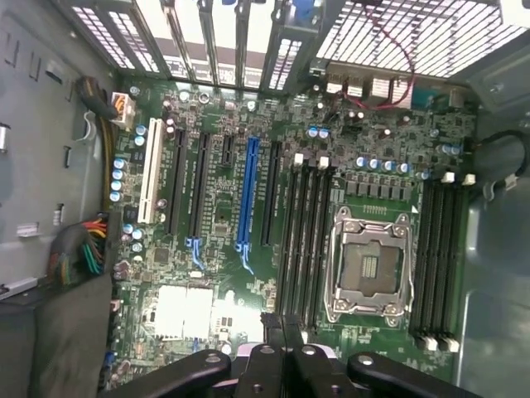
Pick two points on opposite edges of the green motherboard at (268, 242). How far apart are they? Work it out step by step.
True span: about 25.5 cm
Edges: (125, 232), (415, 253)
Apparent span = sqrt((415 - 125)^2 + (253 - 232)^2) = 291 px
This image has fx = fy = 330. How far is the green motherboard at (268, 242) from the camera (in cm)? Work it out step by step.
Distance from the camera = focal length * true span / apparent span = 330 * 25.5 / 291 = 28.9 cm
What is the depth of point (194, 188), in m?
0.279
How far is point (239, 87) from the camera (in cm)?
28.3
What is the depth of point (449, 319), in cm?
29.6
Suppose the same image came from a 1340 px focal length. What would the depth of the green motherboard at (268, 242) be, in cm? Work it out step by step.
Distance from the camera = focal length * true span / apparent span = 1340 * 25.5 / 291 = 117.4 cm
